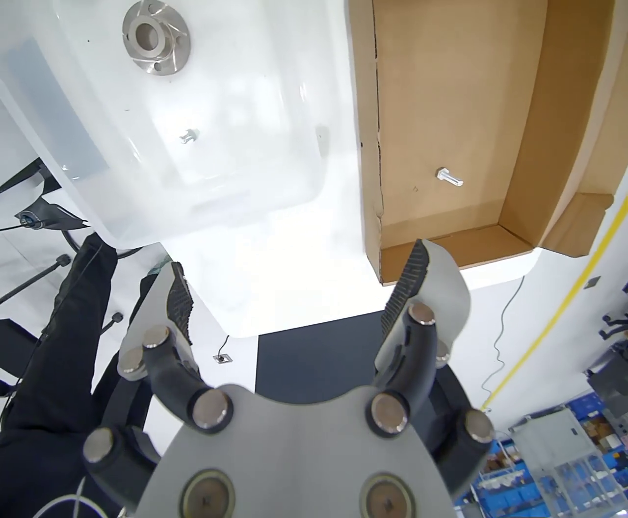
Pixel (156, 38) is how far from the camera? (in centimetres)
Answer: 18.4 centimetres.
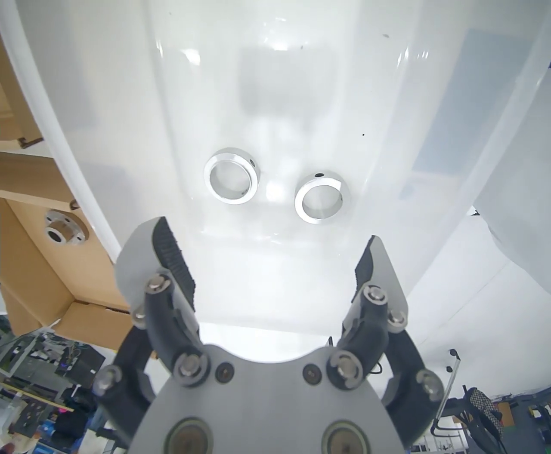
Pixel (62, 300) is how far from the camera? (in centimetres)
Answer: 36.1 centimetres.
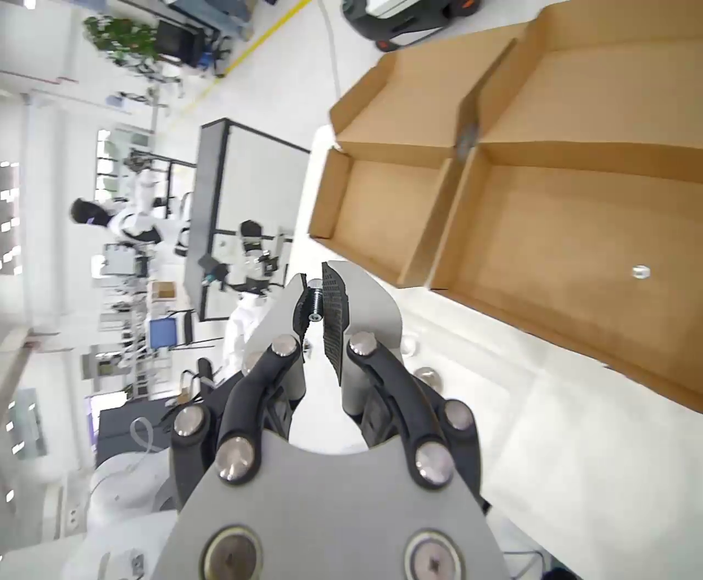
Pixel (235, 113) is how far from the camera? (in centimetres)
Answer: 320.3 centimetres.
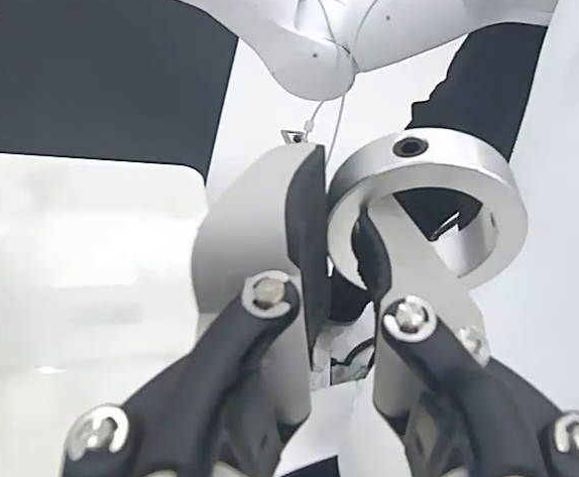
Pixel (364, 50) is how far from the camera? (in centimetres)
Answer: 50.5 centimetres.
